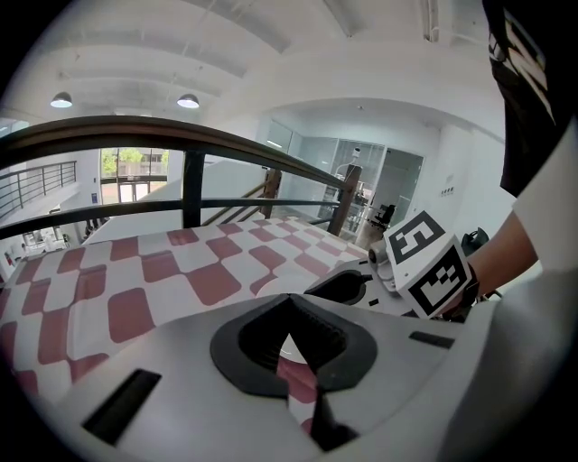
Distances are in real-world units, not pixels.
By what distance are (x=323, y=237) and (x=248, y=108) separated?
3.73 meters

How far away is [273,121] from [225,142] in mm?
3750

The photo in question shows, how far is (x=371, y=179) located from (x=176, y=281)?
381.6 cm

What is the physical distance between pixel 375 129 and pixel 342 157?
121.6 cm

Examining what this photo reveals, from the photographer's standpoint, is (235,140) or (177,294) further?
(235,140)

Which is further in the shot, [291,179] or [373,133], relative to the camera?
[291,179]

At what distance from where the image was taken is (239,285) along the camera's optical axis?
8.51 inches

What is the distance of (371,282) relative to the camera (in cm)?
13.9

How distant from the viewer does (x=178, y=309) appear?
14.0cm

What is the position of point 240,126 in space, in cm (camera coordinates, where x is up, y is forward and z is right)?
(263.6, 290.4, -122.2)

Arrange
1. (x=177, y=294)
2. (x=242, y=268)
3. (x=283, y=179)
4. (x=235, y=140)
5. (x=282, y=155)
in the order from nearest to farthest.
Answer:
(x=177, y=294) < (x=242, y=268) < (x=235, y=140) < (x=282, y=155) < (x=283, y=179)

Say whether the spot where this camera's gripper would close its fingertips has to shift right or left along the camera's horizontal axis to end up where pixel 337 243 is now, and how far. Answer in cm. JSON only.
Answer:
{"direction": "right", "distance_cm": 18.0}

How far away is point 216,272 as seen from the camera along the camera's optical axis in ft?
0.75

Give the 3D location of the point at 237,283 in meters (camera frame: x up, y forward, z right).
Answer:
(-0.095, 0.219, -0.089)

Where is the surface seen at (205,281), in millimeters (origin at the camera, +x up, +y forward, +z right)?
(-88, 201, -140)

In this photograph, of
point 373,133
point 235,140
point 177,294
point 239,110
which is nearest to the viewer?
point 177,294

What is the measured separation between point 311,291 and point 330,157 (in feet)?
13.37

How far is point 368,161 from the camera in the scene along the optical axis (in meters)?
2.90

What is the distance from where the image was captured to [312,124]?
282.2cm

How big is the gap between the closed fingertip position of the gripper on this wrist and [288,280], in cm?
14.1

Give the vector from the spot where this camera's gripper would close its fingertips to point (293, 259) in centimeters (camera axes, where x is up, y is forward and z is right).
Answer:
(-2.2, 22.5, 0.6)

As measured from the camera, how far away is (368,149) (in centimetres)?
284.9

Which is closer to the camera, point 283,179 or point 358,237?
point 358,237

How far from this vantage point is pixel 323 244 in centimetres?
46.2

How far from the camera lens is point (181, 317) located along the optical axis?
0.433 feet

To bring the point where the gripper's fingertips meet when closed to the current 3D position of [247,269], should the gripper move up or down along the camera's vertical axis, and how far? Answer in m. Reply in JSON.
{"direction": "down", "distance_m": 0.027}

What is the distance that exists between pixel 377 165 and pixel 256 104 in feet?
10.54
